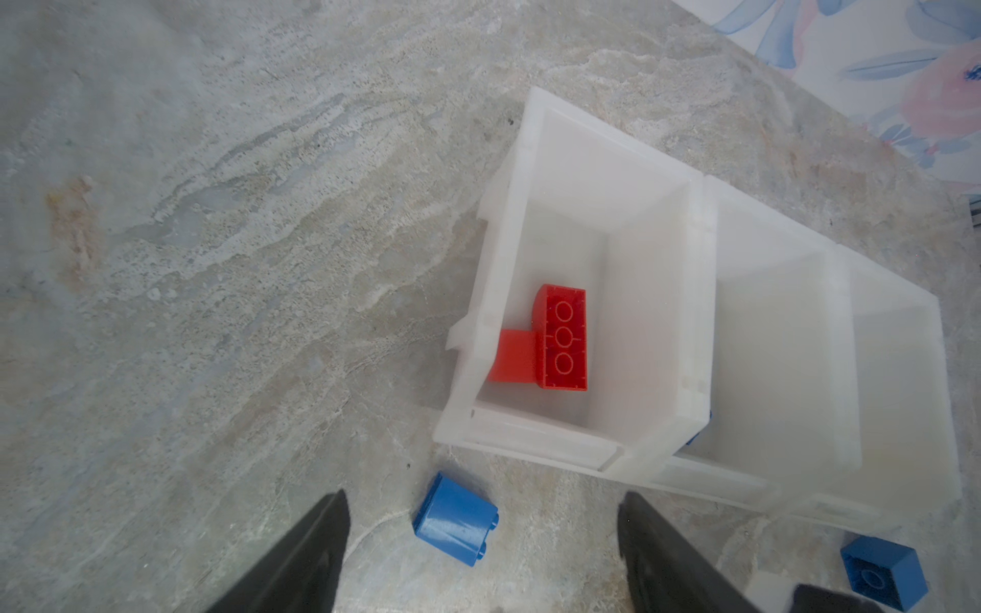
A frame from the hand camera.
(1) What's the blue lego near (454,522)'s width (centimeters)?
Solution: Best guess: 4.0cm.
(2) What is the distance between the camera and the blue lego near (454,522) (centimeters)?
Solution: 19.0cm or so.
